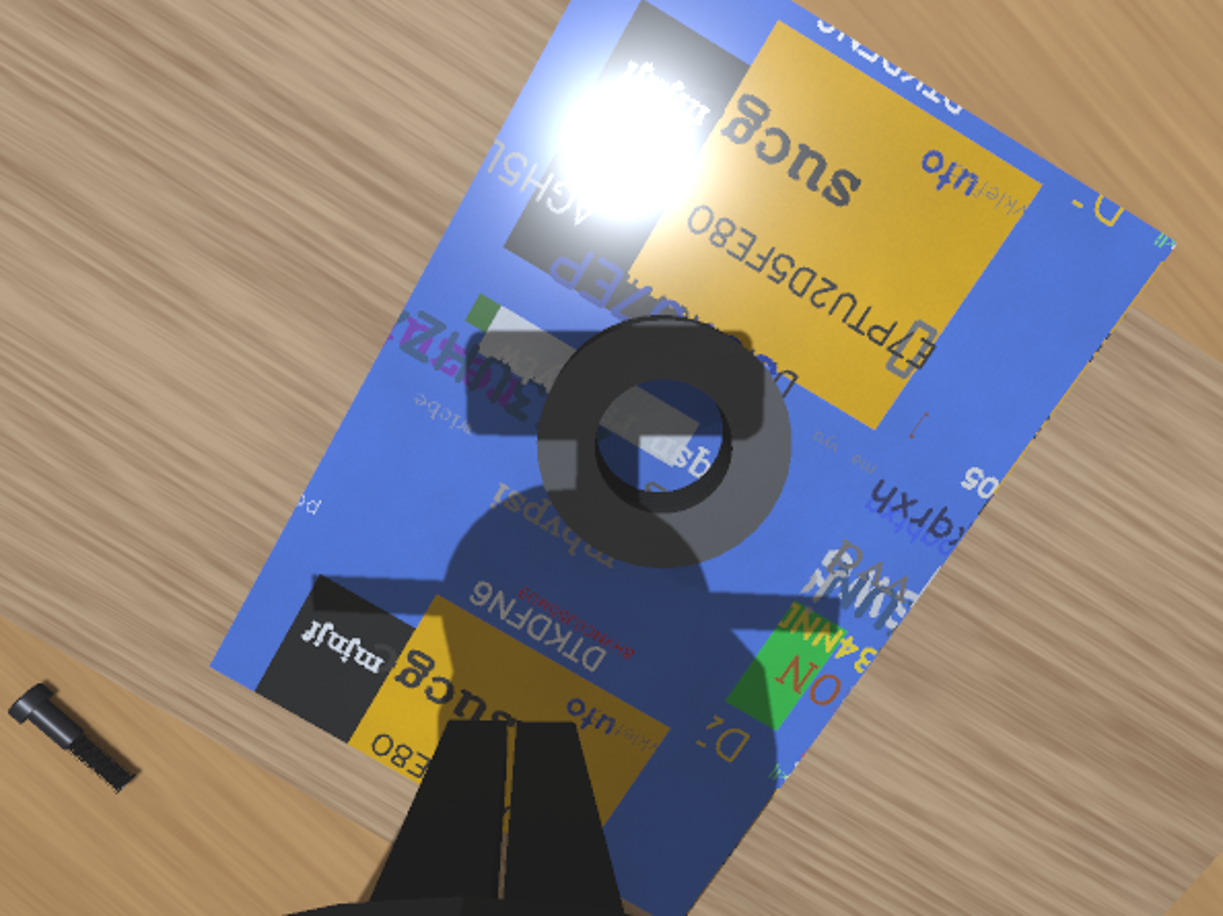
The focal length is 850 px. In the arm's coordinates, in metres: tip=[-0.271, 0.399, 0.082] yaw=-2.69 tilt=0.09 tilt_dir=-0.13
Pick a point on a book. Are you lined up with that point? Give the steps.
Book: pixel (762, 237)
Going straight down, the gripper lands at: (563, 503)
Gap right in the image: about 0.045 m
Gap up in the image: about 0.064 m
Image right, in the arm's axes = (cos(yaw), sin(yaw)) = (cos(-2.69), sin(-2.69)) = (-0.900, -0.436)
Image up, in the arm's axes = (-sin(yaw), cos(yaw)) = (0.436, -0.900)
Move = gap right * image right + gap up * image up = 0.045 * (-0.900, -0.436) + 0.064 * (0.436, -0.900) = (-0.013, -0.077) m
Target = tip + move = (-0.271, 0.399) + (-0.013, -0.077) = (-0.284, 0.322) m
Distance to move = sqrt((-0.013)^2 + (-0.077)^2) = 0.078 m
Lined up (within 0.02 m)? 0.078 >= 0.02, so no
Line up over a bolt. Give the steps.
Bolt: pixel (66, 733)
Going straight down, the gripper lands at: (563, 503)
Gap right in the image: about -0.160 m
Gap up in the image: about -0.098 m
Image right, in the arm's axes = (cos(yaw), sin(yaw)) = (cos(-2.69), sin(-2.69)) = (-0.900, -0.436)
Image up, in the arm's axes = (-sin(yaw), cos(yaw)) = (0.436, -0.900)
Move = gap right * image right + gap up * image up = -0.160 * (-0.900, -0.436) + (-0.098) * (0.436, -0.900) = (0.101, 0.158) m
Target = tip + move = (-0.271, 0.399) + (0.101, 0.158) = (-0.170, 0.557) m
Distance to move = sqrt(0.101^2 + 0.158^2) = 0.188 m
Lined up before moving (within 0.02 m)? 0.188 >= 0.02, so no
